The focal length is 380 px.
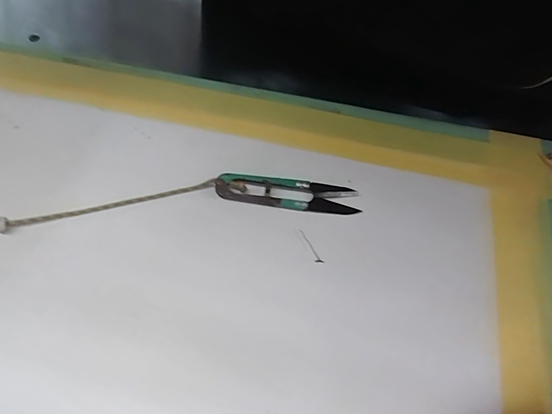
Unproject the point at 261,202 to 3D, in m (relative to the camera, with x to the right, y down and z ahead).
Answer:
(-0.010, -0.004, 0.274)

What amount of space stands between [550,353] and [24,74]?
0.46 meters

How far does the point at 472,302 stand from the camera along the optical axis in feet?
0.83

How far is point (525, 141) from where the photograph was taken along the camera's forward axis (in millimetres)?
298

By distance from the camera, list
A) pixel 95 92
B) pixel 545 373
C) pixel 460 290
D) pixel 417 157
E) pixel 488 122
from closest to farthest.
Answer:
pixel 545 373 → pixel 460 290 → pixel 417 157 → pixel 95 92 → pixel 488 122

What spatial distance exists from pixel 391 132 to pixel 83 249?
0.26 m

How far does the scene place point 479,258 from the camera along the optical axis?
265mm

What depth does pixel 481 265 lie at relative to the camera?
0.26 metres

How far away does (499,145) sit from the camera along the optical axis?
0.30 meters

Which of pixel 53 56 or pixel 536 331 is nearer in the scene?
pixel 536 331

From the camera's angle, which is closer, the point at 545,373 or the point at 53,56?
the point at 545,373

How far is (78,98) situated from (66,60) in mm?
41

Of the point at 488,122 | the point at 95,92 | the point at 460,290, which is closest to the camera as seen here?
the point at 460,290

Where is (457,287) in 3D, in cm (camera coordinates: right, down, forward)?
(12.6, 5.6, 26.2)

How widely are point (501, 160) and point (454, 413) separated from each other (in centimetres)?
18.3

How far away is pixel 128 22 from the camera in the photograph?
38.1 centimetres

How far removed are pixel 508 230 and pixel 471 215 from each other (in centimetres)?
2.6

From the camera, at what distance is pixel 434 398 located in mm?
232

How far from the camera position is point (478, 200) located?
11.04 inches

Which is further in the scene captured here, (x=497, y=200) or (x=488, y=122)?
(x=488, y=122)

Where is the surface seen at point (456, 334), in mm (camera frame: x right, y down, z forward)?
(119, 84, 248)

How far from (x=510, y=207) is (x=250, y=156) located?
0.648 ft

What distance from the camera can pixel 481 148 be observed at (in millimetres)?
295
